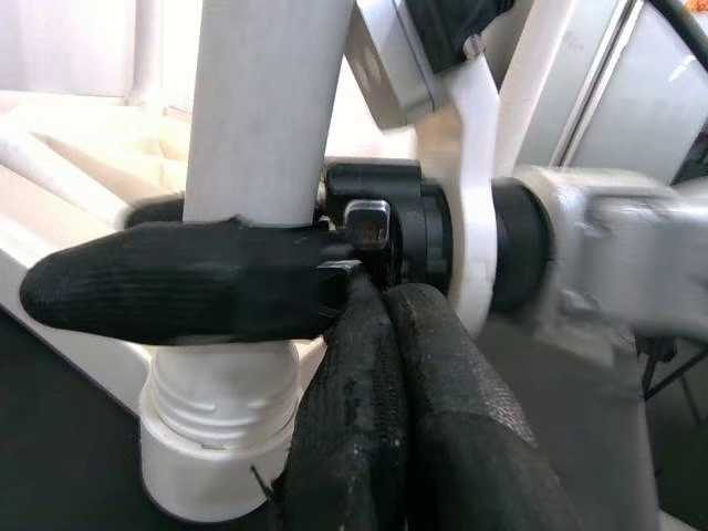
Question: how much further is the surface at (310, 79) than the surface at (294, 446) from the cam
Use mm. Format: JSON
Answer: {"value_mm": 40}

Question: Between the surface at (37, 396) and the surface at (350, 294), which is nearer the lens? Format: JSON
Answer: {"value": "surface at (350, 294)"}

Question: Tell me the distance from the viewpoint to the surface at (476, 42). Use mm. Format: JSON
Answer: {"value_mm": 104}

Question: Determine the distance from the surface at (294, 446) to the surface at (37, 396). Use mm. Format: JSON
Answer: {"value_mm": 174}

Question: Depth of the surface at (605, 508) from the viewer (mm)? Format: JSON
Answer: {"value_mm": 214}

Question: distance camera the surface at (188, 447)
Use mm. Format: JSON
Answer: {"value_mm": 137}

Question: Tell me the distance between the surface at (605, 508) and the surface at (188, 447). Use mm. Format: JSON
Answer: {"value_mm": 195}

